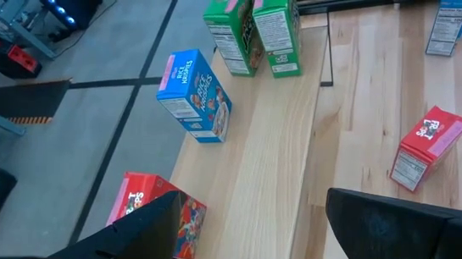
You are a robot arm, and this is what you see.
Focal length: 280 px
gripper to the shelf board seen at (267,161): go left or go right? Right
How much more forward travel do the fingers need to be level with the shelf board seen at (267,161), in cm? Roughly is fine. 25 cm
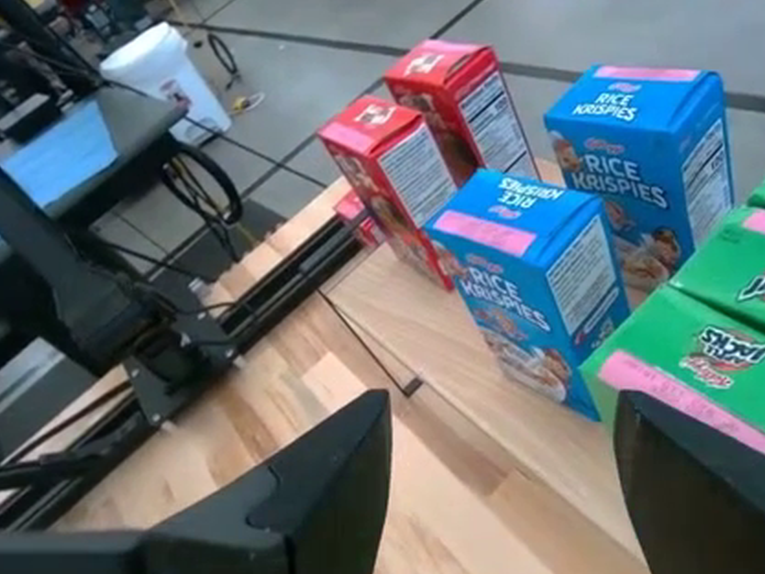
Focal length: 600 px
gripper to the cereal boxes seen at (628,184): go left or go right? Right
How much more forward travel do the fingers need to be level with the cereal boxes seen at (628,184), in cm? Roughly is fine. 21 cm
